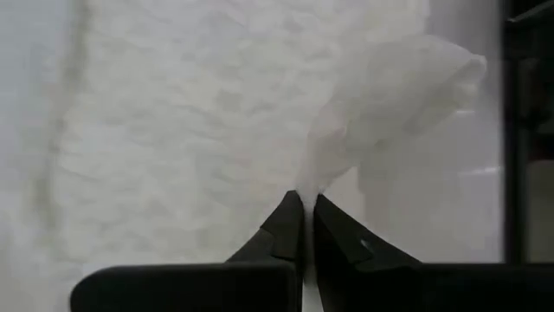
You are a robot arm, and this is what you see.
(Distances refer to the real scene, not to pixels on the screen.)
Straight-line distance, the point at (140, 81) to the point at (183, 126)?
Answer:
About 0.044 metres.
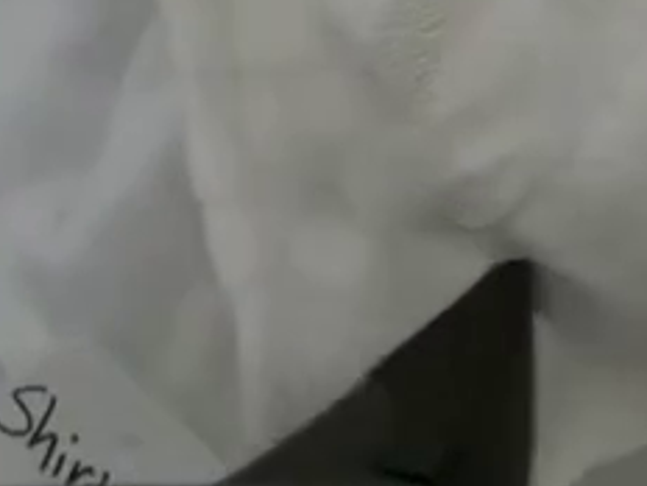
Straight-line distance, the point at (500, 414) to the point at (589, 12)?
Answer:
About 0.063 metres.
